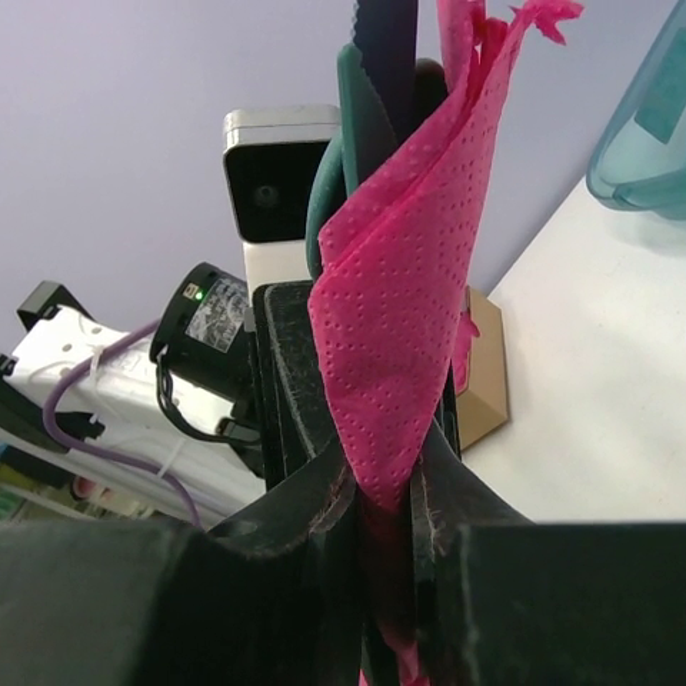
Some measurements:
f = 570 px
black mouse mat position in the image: no black mouse mat visible
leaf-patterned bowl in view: NO
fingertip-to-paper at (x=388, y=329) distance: 66 millimetres
